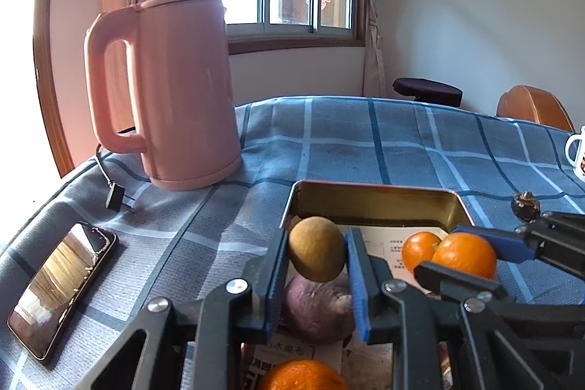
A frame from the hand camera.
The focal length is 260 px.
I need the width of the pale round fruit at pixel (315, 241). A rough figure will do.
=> 24 mm
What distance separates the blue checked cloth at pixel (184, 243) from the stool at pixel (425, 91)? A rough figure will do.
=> 2062 mm
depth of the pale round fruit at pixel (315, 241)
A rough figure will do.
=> 105 mm
